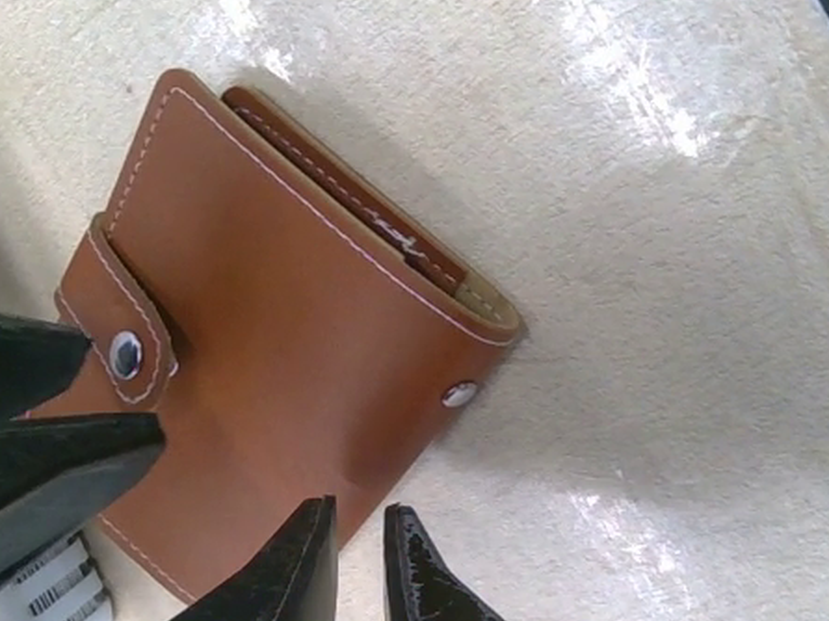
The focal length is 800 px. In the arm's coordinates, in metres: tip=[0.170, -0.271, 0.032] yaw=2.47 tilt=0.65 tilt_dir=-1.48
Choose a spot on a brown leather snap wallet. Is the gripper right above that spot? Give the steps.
Brown leather snap wallet: at (292, 324)
Going straight down, the gripper lands at: (413, 467)
Gap right in the picture ≈ -0.016 m
Gap up in the picture ≈ 0.033 m
Picture right, in the arm's axes = (cos(yaw), sin(yaw)) = (cos(2.47), sin(2.47)) = (-0.783, 0.622)
Picture up, in the arm's axes = (-sin(yaw), cos(yaw)) = (-0.622, -0.783)
Move = gap right × picture right + gap up × picture up = -0.016 × (-0.783, 0.622) + 0.033 × (-0.622, -0.783) = (-0.008, -0.036) m
Target = tip + move = (0.170, -0.271) + (-0.008, -0.036) = (0.162, -0.307) m
Length of the move = √((-0.008)² + (-0.036)²) = 0.037 m
Lined up (within 0.02 m)? 0.037 ≥ 0.02, so no
